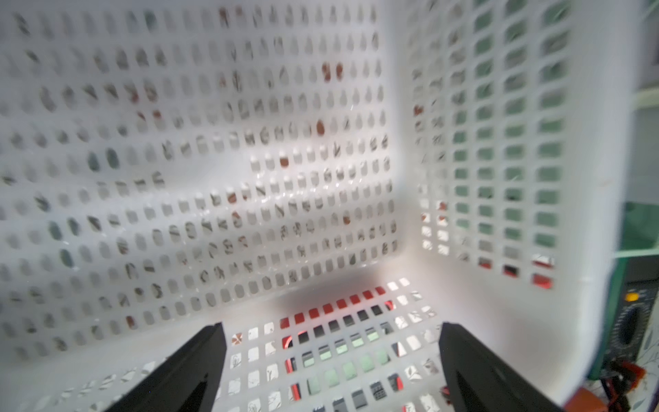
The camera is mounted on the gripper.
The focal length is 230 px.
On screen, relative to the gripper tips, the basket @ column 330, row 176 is higher.
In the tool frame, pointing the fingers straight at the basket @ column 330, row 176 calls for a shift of 0.2 cm to the right and 3.1 cm up.
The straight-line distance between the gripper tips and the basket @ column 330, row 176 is 9.7 cm.
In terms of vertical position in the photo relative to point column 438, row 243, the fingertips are further down.
